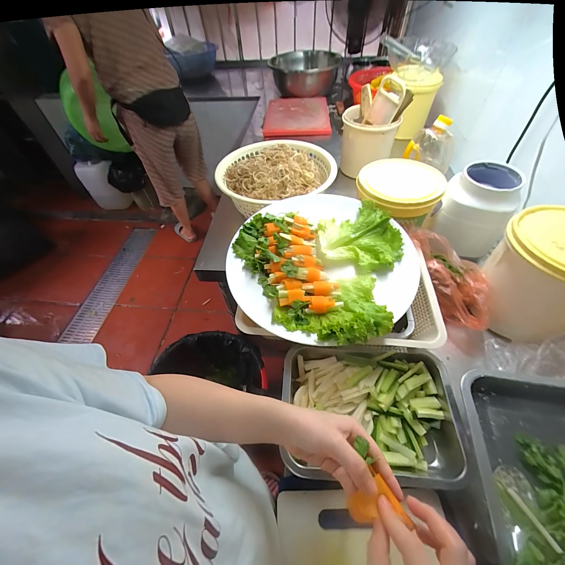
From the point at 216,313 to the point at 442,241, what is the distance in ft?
4.263

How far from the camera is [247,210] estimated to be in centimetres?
72.9

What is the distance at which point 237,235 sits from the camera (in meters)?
0.533

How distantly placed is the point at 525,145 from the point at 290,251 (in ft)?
2.241

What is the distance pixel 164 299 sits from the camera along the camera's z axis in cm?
169.1

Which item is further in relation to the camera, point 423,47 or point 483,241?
point 423,47

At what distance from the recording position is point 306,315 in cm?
43.8

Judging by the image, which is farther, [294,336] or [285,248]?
[285,248]

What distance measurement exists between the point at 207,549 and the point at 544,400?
48.7 cm

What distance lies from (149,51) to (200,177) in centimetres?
73.1

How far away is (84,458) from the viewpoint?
163 millimetres

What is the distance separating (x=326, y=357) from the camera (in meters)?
0.471

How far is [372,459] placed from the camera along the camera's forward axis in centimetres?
27.6

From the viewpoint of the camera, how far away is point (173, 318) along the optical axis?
1.576 m

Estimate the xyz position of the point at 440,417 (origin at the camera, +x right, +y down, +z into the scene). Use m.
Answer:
(0.241, 0.206, 0.396)

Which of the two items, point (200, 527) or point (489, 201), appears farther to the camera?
point (489, 201)

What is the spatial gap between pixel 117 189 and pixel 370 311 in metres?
2.219

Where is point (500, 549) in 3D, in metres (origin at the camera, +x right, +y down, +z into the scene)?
(0.237, 0.289, 0.281)

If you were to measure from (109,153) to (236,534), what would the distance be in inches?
83.03

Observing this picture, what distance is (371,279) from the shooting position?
47.2 centimetres

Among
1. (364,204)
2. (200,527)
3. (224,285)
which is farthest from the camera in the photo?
(224,285)

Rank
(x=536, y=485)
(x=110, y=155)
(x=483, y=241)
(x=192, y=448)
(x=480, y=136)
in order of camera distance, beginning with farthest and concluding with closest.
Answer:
(x=110, y=155)
(x=480, y=136)
(x=483, y=241)
(x=536, y=485)
(x=192, y=448)

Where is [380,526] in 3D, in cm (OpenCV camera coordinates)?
(9.1, 22.7, 24.1)
